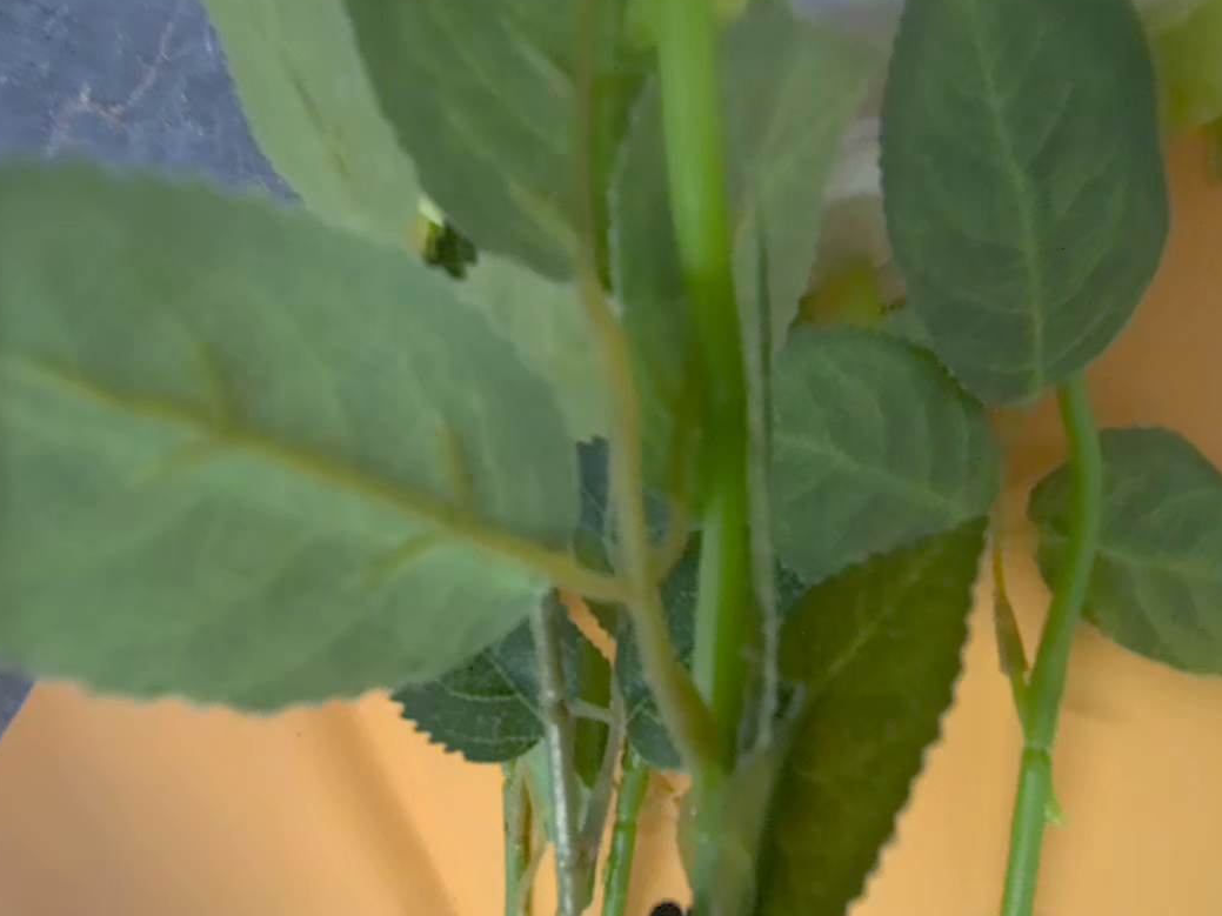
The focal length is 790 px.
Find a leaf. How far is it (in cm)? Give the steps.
Position in the image: (1023, 185)
Opposite edges: (882, 135), (1156, 106)
Span in the image = sqrt((1156 - 882)^2 + (135 - 106)^2) = 276 px
Real span: about 3.2 cm
Distance from the camera = focal length * real span / span in the image = 790 * 3.2 / 276 = 9.2 cm
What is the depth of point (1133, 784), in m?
0.128
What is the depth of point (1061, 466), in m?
0.131
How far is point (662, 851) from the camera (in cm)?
16.6
